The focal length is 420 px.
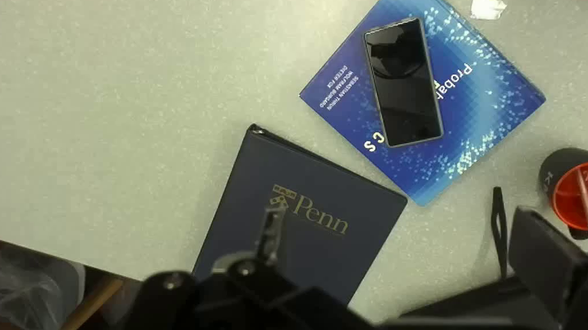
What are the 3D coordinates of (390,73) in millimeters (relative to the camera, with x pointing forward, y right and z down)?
(538, 124, -118)

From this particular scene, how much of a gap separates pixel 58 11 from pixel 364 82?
0.473 metres

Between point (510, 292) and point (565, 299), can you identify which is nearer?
point (565, 299)

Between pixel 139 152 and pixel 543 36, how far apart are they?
61.4 centimetres

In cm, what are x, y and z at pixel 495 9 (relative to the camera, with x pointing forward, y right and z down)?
(51.8, 25.2, -19.4)

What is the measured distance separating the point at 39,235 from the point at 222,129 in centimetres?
44.4

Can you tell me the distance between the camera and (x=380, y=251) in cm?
66.7

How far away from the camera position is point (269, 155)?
0.631 metres

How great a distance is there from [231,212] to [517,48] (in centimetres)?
46.9

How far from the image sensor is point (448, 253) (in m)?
0.641

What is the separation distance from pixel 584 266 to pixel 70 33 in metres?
0.729

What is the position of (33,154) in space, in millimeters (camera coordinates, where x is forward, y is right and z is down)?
(760, -451, -19)

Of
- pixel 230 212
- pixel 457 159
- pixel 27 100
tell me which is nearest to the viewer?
pixel 457 159

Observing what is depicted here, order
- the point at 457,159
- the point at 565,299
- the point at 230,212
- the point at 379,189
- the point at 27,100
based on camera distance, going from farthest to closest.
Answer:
the point at 27,100
the point at 230,212
the point at 379,189
the point at 457,159
the point at 565,299

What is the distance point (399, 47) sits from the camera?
20.69 inches

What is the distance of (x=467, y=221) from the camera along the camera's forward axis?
24.28 inches

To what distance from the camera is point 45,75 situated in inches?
27.58

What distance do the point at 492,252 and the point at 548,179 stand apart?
6.11 inches

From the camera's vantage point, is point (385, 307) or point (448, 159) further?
point (385, 307)

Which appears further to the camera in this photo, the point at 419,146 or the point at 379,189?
the point at 379,189

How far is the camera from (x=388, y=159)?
1.905 feet

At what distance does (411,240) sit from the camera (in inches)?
25.53

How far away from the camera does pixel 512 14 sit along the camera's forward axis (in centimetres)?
51.5
